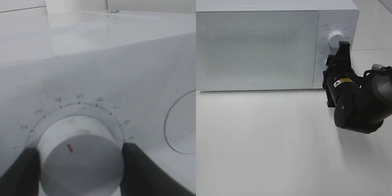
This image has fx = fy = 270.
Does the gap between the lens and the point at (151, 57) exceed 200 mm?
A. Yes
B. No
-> B.
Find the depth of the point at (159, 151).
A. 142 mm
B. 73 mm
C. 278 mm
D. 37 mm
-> A.
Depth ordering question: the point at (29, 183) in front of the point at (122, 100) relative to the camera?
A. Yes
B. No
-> A.
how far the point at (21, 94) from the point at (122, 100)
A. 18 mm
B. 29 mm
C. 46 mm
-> C.
